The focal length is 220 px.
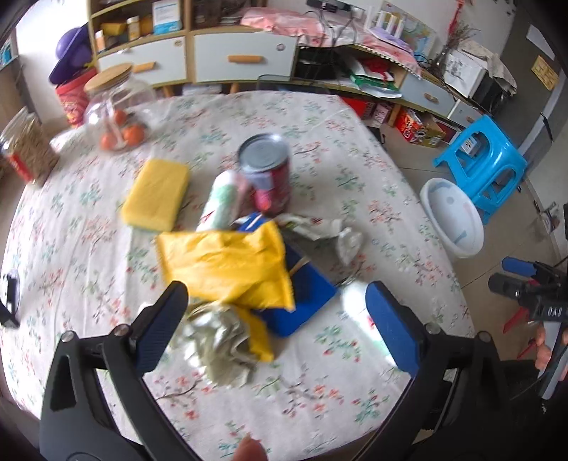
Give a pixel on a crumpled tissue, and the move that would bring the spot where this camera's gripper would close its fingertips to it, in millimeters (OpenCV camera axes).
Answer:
(337, 233), offset (64, -24, 91)

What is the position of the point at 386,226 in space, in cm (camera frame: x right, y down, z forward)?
(15.0, 0.4, 26.9)

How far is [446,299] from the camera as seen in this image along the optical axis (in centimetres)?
21.8

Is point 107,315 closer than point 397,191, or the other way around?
point 107,315

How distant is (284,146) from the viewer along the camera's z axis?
195 mm

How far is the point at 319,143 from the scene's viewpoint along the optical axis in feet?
1.110

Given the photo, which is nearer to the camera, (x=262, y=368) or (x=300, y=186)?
(x=262, y=368)

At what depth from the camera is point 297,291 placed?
0.179 metres

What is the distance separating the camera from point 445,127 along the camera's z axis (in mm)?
1027

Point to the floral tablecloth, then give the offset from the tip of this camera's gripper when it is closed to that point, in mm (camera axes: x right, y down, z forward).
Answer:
[337, 170], offset (92, -114, 180)

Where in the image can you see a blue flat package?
[305, 290]

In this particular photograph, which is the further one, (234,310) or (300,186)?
(300,186)

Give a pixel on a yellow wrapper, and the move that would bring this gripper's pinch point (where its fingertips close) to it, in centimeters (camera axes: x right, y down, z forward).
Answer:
(227, 262), offset (-3.7, -0.5, 3.1)

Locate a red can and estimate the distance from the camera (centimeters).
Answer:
(266, 173), 18.8 centimeters

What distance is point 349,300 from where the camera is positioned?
0.188 m

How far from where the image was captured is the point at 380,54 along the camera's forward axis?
0.623m

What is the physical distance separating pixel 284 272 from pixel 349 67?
1054 millimetres

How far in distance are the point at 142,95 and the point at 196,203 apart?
20.4 cm

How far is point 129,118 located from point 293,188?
26.7cm

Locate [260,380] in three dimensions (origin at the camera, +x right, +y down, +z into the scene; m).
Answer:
(-0.014, 0.143, 0.161)

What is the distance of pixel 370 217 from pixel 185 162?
0.264 m

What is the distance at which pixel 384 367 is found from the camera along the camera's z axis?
172mm

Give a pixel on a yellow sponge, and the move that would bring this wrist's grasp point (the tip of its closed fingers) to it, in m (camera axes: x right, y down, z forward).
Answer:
[156, 194], offset (-0.128, -0.065, 0.078)
